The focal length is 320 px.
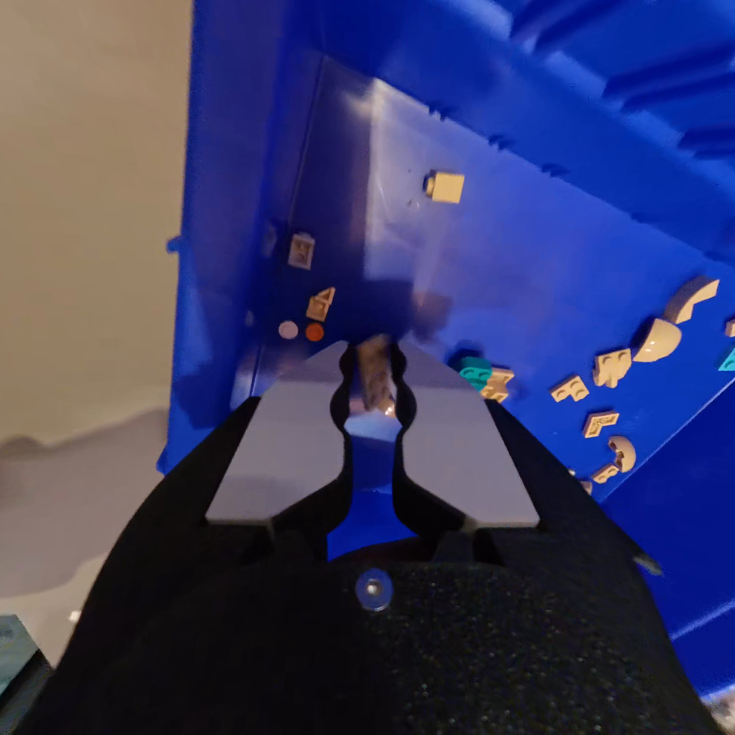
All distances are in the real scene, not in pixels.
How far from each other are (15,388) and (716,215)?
0.269 m

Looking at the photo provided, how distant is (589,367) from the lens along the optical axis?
0.167 meters

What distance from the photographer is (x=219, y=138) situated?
0.064 metres

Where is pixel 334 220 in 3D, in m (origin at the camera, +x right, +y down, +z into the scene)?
(-0.012, -0.053, 0.117)

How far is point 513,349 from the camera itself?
15.6 centimetres

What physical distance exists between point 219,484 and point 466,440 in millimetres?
59

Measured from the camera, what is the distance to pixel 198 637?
4.5 cm

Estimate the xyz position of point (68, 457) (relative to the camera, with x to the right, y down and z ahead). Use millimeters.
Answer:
(-151, 46, 165)

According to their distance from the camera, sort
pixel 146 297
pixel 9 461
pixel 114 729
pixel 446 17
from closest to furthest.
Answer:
pixel 114 729 → pixel 446 17 → pixel 146 297 → pixel 9 461

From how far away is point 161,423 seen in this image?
0.527 feet

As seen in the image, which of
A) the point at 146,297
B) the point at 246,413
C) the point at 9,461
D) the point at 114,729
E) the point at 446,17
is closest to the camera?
the point at 114,729

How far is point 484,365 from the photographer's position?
0.147 metres

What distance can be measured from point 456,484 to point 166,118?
134 millimetres

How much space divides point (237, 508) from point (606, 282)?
0.167 meters

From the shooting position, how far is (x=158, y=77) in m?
0.095

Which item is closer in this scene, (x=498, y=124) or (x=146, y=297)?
(x=498, y=124)

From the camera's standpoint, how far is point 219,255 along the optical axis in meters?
0.075

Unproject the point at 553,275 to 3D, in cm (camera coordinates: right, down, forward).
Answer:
(8.1, -4.0, 13.8)

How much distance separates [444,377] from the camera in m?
0.103

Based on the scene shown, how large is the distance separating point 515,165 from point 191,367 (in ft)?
0.415

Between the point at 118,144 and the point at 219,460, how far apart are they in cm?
10.5

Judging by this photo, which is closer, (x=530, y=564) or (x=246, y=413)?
(x=530, y=564)
